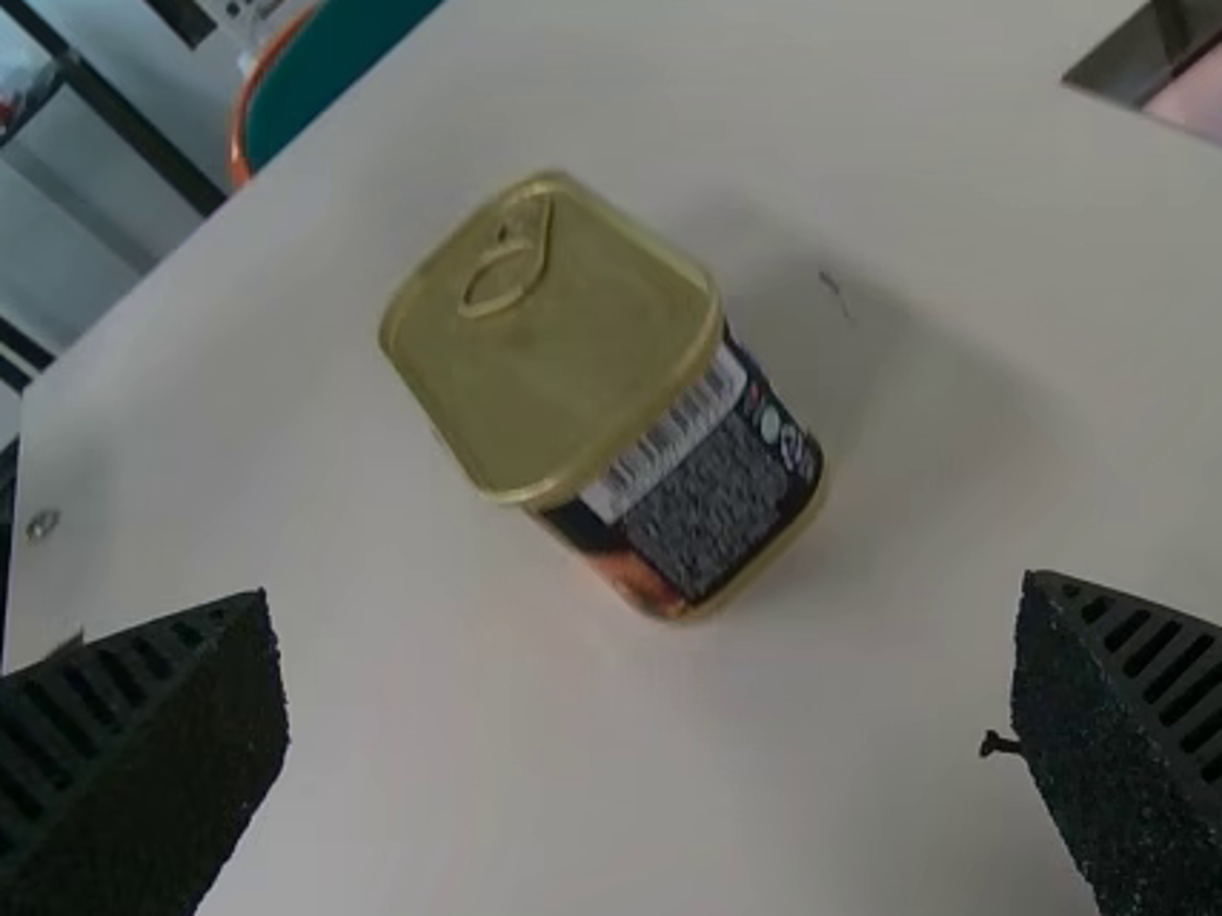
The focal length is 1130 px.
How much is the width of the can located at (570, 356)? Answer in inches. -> 2.1 inches
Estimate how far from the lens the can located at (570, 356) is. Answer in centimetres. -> 21.0 centimetres
